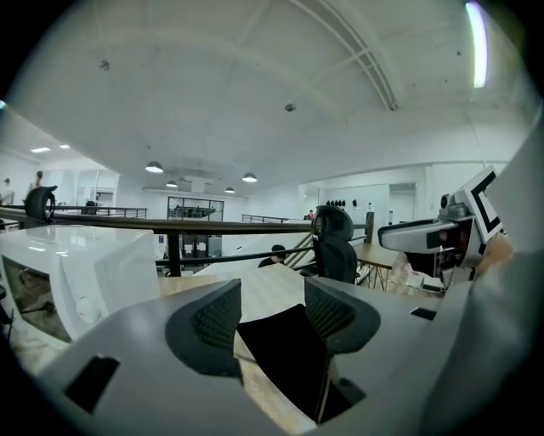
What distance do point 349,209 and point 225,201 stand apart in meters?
5.95

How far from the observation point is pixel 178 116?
2.13 metres

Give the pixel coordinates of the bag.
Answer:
[286, 358]

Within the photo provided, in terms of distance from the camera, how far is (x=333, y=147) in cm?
287.0

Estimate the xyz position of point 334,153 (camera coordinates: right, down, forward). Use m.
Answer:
(1.532, -1.588, 2.853)

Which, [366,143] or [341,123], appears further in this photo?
[341,123]

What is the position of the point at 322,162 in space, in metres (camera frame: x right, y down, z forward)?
(1.313, -1.461, 3.147)

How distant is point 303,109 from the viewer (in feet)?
7.75

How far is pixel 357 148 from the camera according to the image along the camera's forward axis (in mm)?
2401

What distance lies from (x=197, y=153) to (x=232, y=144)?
4.411 ft

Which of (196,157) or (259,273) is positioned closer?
(259,273)

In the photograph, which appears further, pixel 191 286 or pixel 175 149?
pixel 175 149

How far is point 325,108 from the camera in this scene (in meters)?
2.26

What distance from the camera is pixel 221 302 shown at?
66 mm

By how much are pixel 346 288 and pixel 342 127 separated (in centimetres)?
388.9

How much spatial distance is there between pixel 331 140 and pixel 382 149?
4.408ft

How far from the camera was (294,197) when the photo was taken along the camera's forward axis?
453.8 cm

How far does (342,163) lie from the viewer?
2720mm
